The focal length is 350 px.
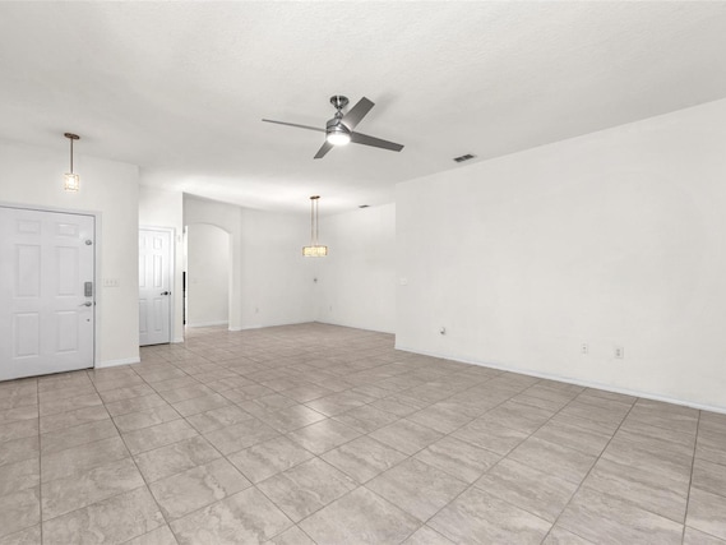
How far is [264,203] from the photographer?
786cm

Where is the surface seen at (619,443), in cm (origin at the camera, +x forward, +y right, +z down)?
(267, 200, 133)

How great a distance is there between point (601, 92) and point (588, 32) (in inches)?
38.2

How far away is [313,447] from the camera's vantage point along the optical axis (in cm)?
270

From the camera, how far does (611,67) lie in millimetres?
2693

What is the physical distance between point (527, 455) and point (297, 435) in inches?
69.5

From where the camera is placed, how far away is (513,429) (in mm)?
2940

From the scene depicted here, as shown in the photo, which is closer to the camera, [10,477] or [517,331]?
[10,477]

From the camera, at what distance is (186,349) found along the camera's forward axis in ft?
20.7

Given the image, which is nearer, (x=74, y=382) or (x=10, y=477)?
(x=10, y=477)

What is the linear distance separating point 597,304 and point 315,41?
3863 mm

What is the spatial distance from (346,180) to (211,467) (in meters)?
4.63

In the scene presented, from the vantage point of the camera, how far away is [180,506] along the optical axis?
6.69 feet

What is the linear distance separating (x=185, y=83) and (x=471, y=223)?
383 centimetres

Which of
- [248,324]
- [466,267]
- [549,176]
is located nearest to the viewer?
[549,176]

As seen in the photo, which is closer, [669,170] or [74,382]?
[669,170]

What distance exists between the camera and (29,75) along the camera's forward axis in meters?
2.93

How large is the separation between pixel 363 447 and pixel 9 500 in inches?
83.7

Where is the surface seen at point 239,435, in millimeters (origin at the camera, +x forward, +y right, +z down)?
(2903, -998, 1326)

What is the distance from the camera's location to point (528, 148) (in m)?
4.45

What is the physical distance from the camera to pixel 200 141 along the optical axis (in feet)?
14.0

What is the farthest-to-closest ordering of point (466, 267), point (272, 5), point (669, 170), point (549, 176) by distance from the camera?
point (466, 267), point (549, 176), point (669, 170), point (272, 5)

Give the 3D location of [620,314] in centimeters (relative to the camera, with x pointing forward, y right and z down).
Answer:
(374, 281, 46)
